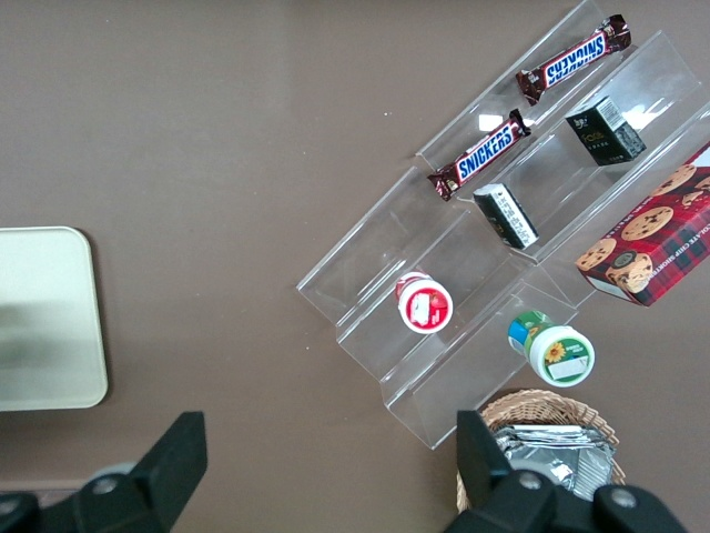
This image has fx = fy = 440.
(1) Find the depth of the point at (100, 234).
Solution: 59.5 centimeters
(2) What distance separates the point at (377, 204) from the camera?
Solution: 59.2 centimeters
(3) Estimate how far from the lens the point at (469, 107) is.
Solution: 58.0 centimeters
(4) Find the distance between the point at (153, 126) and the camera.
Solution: 57.8 centimeters
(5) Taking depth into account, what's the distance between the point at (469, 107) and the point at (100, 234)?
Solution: 52.1 centimeters
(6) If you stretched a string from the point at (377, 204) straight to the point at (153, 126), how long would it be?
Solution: 31.1 centimeters
